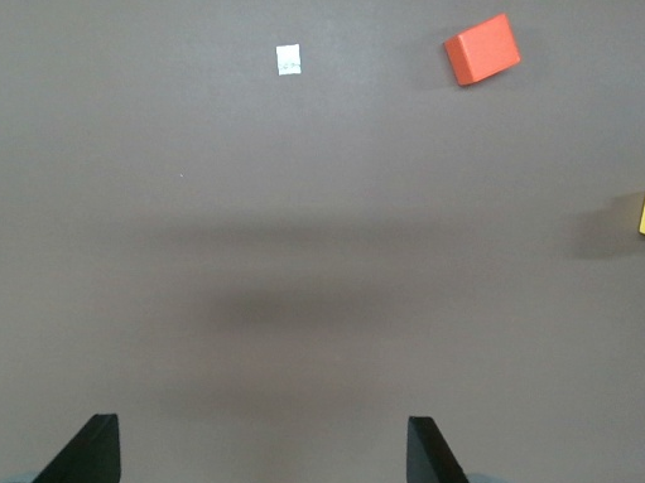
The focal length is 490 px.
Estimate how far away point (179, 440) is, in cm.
63.1
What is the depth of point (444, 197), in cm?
55.6
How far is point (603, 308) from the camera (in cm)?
58.4
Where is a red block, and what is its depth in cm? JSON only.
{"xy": [484, 51], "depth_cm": 47.4}
